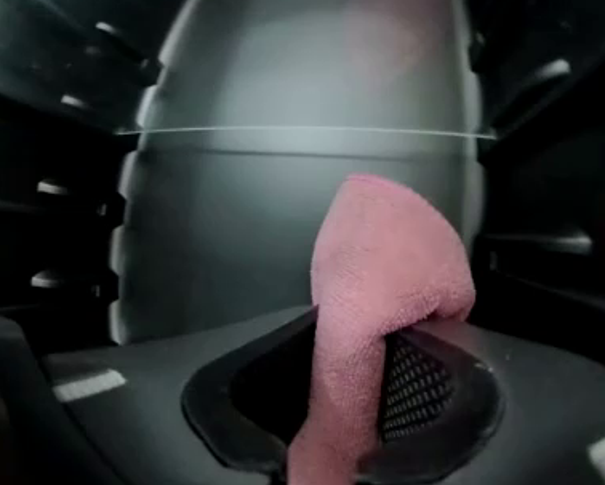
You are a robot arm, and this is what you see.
What depth would a depth sensor at the camera report for the grey back wall located at column 309, row 215? Reply in plain English.
I'd estimate 162 millimetres.

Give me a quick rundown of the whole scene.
The view is into a dark compartment with a smooth grey back wall and ledges along both sides. A thin, pale horizontal edge runs across the upper part. In the foreground, a pink fuzzy cloth sits between black gripper parts, one with a mesh-textured surface.

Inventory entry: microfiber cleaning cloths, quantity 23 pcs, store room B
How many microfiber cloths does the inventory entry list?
The entry lists 23 pcs.

Which is the far one, the surface at column 338, row 20 or the pink cloth located at column 375, row 298? Reply in plain English.
The surface at column 338, row 20 is the more distant one.

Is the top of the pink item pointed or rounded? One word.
Rounded

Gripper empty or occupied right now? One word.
Occupied

